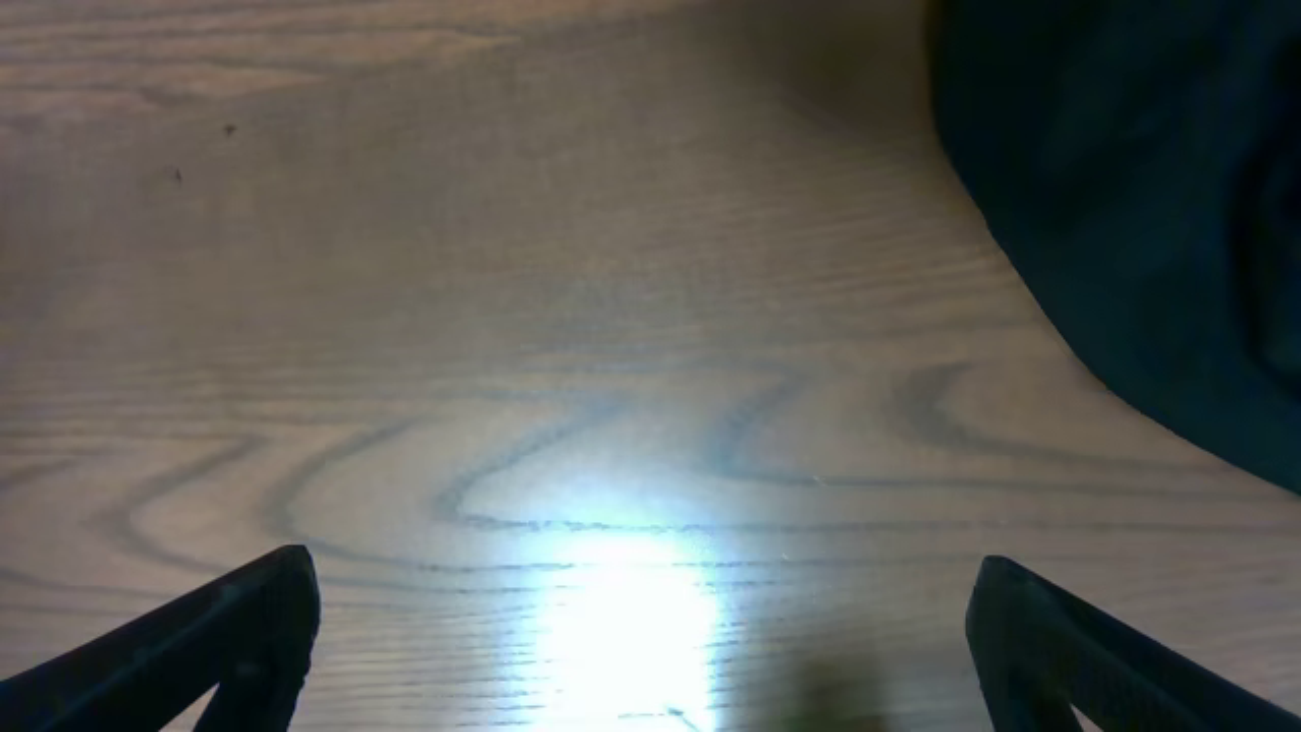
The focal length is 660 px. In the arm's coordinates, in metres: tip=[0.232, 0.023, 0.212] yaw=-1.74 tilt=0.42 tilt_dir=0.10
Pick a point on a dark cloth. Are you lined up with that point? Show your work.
Dark cloth: at (1139, 202)
Spot straight below the gripper: (702, 424)
Gap right in the image ≈ 0.178 m
Gap up in the image ≈ 0.096 m
Image right, in the arm's axes = (cos(yaw), sin(yaw)) = (cos(-1.74), sin(-1.74)) = (-0.168, -0.986)
Image up, in the arm's axes = (-sin(yaw), cos(yaw)) = (0.986, -0.168)
Move = gap right × image right + gap up × image up = 0.178 × (-0.168, -0.986) + 0.096 × (0.986, -0.168) = (0.065, -0.192) m
Goal = tip + move = (0.232, 0.023) + (0.065, -0.192) = (0.297, -0.169) m
Distance to move = √(0.065² + (-0.192)²) = 0.203 m
Lined up (within 0.02 m)? 0.203 ≥ 0.02, so no
